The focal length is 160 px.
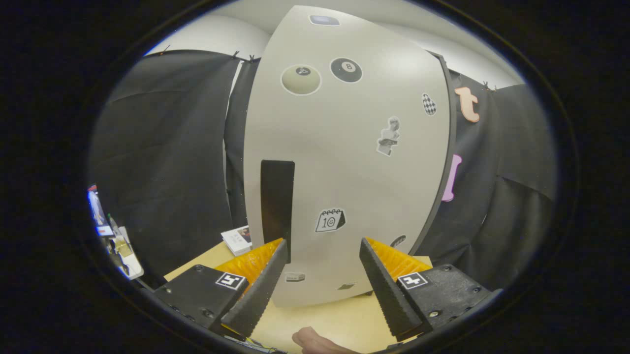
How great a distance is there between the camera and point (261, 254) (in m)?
0.11

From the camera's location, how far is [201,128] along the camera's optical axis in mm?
666

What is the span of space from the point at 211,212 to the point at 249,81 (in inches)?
40.50

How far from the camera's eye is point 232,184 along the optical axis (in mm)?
947

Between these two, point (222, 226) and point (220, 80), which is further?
point (222, 226)

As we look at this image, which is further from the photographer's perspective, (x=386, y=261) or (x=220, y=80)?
(x=220, y=80)

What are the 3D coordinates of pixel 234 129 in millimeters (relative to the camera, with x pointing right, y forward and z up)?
(-533, 843, 360)

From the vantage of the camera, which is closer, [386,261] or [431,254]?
[386,261]

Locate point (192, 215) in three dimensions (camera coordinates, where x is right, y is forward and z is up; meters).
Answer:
(-0.791, 0.714, -0.260)

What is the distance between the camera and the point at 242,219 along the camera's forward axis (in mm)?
1000

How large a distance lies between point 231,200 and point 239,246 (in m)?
0.55

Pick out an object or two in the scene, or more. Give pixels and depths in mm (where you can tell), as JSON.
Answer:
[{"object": "wooden table", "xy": [334, 319]}, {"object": "small white box", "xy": [237, 240], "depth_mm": 571}, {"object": "shoe cabinet", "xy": [344, 162]}]

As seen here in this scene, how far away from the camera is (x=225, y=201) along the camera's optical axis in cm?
94.0

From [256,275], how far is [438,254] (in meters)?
1.25

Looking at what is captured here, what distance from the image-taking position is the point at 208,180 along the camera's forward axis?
0.80 m

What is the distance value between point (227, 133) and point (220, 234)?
0.81 metres

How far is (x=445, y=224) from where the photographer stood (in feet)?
2.33

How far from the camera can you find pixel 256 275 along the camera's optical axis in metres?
0.08
